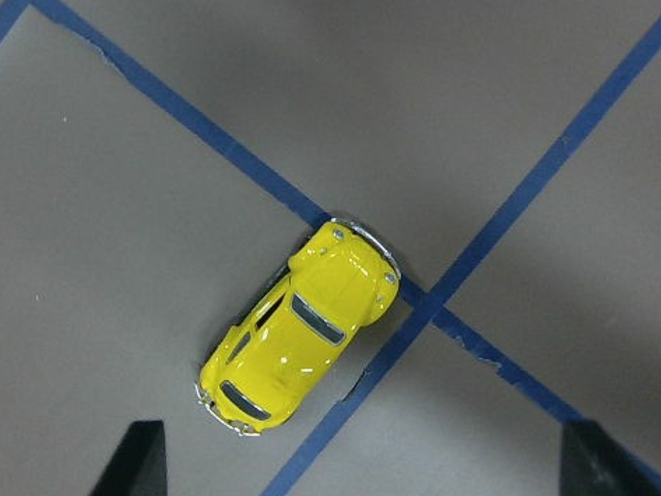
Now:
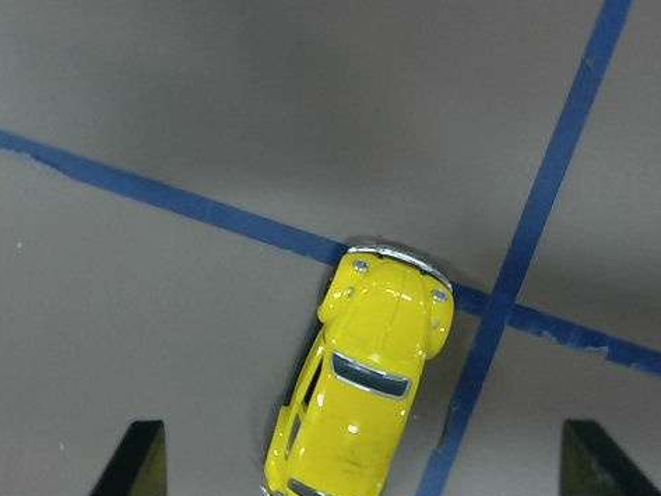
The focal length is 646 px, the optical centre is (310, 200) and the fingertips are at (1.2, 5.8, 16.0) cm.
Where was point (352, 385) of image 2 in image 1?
[301, 321]
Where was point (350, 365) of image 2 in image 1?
[304, 306]
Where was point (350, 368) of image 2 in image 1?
[303, 308]
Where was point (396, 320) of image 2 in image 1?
[350, 286]
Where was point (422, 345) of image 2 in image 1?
[363, 312]
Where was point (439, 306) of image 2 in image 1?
[387, 286]
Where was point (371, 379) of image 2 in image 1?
[317, 323]
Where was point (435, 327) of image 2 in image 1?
[378, 301]
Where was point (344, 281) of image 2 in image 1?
[320, 242]
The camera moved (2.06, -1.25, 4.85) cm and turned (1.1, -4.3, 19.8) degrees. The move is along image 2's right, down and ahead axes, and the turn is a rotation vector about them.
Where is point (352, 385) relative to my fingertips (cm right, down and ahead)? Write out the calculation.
Match in image 1: (301, 321)
Lens distortion: small
Without the rotation = (301, 321) rotated by (-1.1, 4.3, -19.8) degrees = (393, 322)
Shift in y = 322 - 385 = -63 px
Pixels from centre = 322 - 200 = 122 px
Depth = (focal length * move down - pixels from centre * move ahead) / shift = (646 * (-1.25) - 122 * 4.85) / (-63) = (-807.5 - 591.7) / (-63) = -1399.2 / (-63) = 22.2 cm
Right of the camera = (x - centre x) * depth / focal length = (352 - 310) * 22.2 / 646 = 1.4 cm
Down from the camera = (y - centre y) * depth / focal length = (385 - 200) * 22.2 / 646 = 6.4 cm
From the fingertips = (right, down, depth) - fingertips = (1.4, 6.4, 22.2) - (1.2, 5.8, 16.0) = (0.2, 0.6, 6.2) cm
Between the fingers? no
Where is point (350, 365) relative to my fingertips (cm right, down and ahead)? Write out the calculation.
Match in image 1: (304, 306)
Lens distortion: small
Without the rotation = (304, 306) rotated by (-1.1, 4.3, -19.8) degrees = (390, 306)
Shift in y = 306 - 365 = -59 px
Pixels from centre = 306 - 200 = 106 px
Depth = (focal length * move down - pixels from centre * move ahead) / shift = (646 * (-1.25) - 106 * 4.85) / (-59) = (-807.5 - 514.1) / (-59) = -1321.6 / (-59) = 22.4 cm
Right of the camera = (x - centre x) * depth / focal length = (350 - 310) * 22.4 / 646 = 1.4 cm
Down from the camera = (y - centre y) * depth / focal length = (365 - 200) * 22.4 / 646 = 5.7 cm
From the fingertips = (right, down, depth) - fingertips = (1.4, 5.7, 22.4) - (1.2, 5.8, 16.0) = (0.2, -0.1, 6.4) cm
Between the fingers? no
